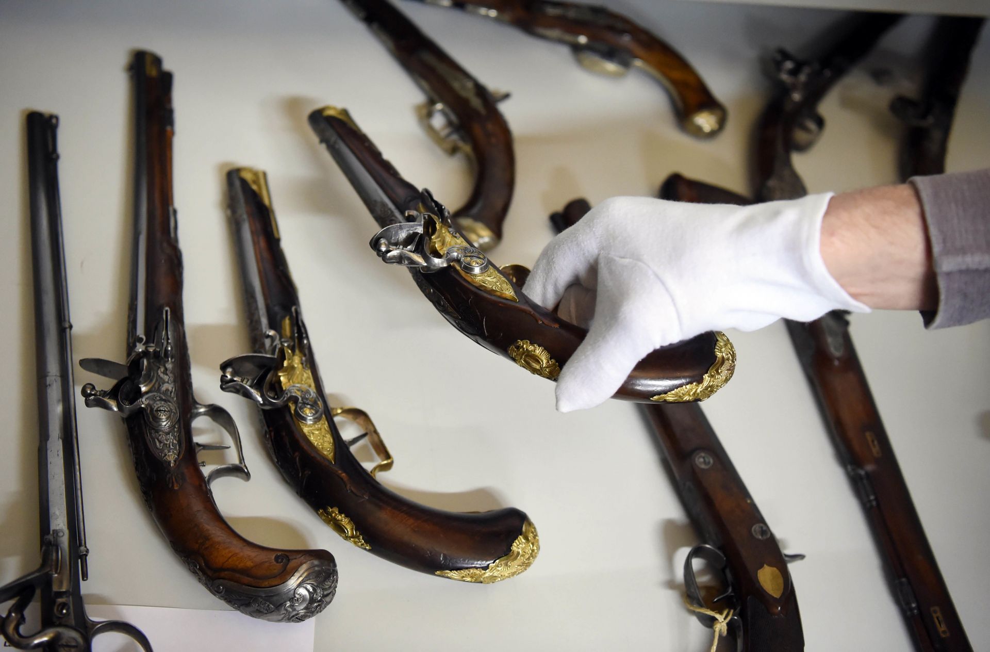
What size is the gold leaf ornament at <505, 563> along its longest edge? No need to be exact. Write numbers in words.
seventy millimetres
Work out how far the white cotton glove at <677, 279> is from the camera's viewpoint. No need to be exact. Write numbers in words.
five hundred seventy-seven millimetres
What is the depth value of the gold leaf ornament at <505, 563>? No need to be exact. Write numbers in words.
six hundred sixty-three millimetres
